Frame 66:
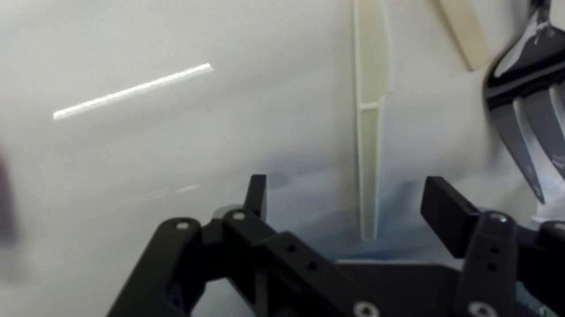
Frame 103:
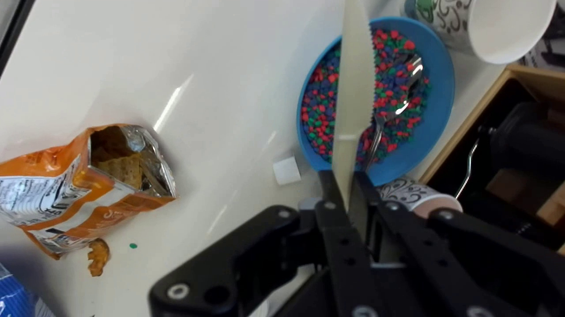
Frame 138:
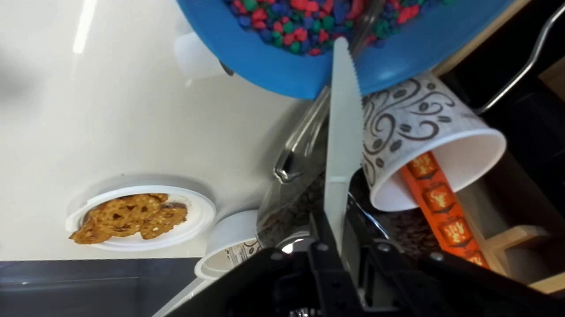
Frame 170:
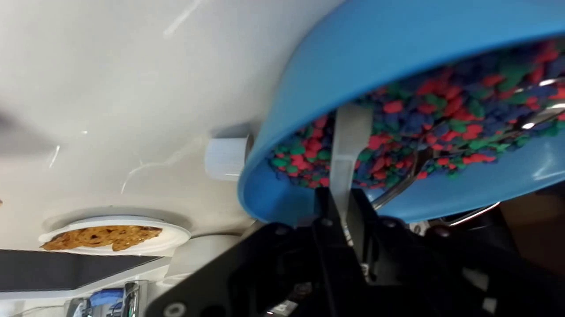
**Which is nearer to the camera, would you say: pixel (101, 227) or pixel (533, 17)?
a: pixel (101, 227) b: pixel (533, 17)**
b

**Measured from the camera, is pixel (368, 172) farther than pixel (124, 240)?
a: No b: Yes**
a

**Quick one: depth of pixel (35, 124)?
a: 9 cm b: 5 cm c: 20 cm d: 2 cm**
c

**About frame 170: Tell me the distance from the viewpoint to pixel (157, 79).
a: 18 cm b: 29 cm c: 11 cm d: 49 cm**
a

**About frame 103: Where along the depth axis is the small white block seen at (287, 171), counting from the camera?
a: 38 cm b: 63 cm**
a

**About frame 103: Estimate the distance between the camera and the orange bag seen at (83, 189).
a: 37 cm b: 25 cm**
b

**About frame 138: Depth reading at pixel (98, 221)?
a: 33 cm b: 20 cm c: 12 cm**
a

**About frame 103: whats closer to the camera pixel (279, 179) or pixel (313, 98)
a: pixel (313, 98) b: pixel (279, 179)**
a

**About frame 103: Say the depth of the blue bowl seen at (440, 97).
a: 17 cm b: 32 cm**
b

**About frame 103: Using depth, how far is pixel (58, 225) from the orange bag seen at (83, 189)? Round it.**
5 cm.

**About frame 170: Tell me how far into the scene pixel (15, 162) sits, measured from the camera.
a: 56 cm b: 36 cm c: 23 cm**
c

